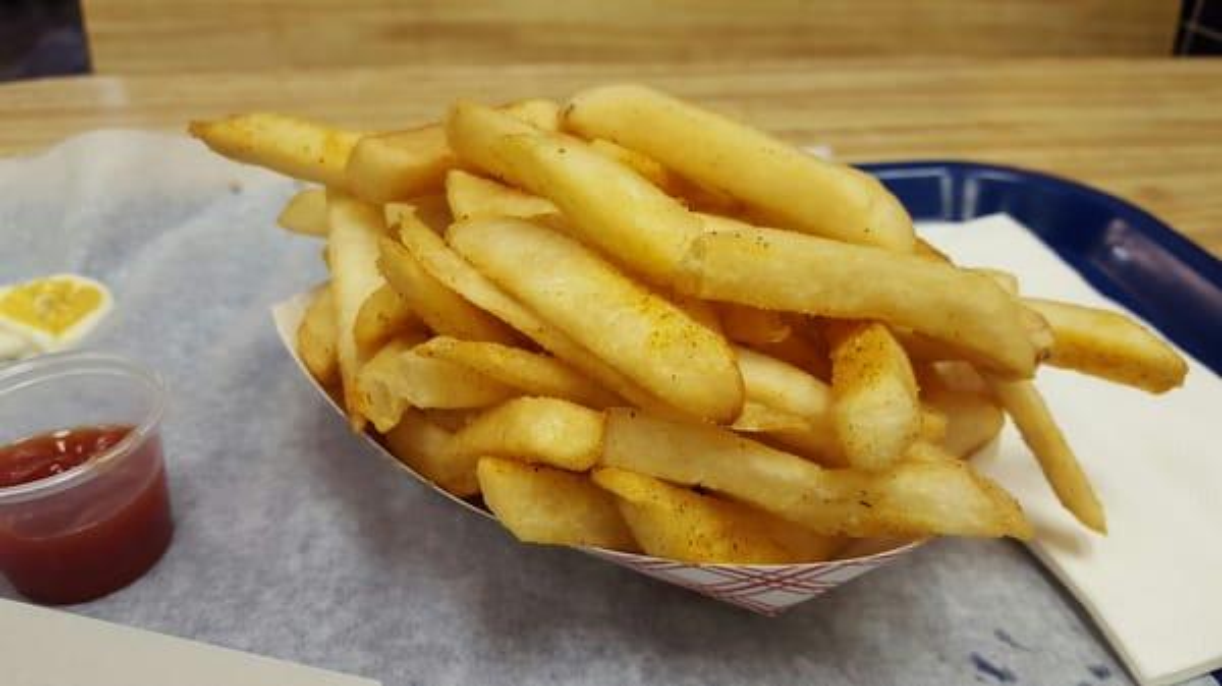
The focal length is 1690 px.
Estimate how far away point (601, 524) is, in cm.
32.5
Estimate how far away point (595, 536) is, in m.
0.325
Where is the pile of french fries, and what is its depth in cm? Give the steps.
Position in the image: (673, 330)
Edges: (192, 127), (1170, 387)
Apparent size = √((1170 - 192)² + (387 - 127)²) = 1012 px
True size ≈ 19.3 cm
Depth = focal length · true size / apparent size = 1690 · 19.3 / 1012 = 32.2 cm
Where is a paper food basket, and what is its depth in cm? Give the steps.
Position in the image: (681, 575)
Edges: (278, 330), (821, 593)
Apparent size = √((821 - 278)² + (593 - 330)²) = 603 px
True size ≈ 11.6 cm
Depth = focal length · true size / apparent size = 1690 · 11.6 / 603 = 32.5 cm
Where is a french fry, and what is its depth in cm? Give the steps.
Position in the image: (813, 483)
Edges: (605, 442), (1029, 528)
Apparent size = √((1029 - 605)² + (528 - 442)²) = 433 px
True size ≈ 8.0 cm
Depth = focal length · true size / apparent size = 1690 · 8.0 / 433 = 31.2 cm
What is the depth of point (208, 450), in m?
0.407
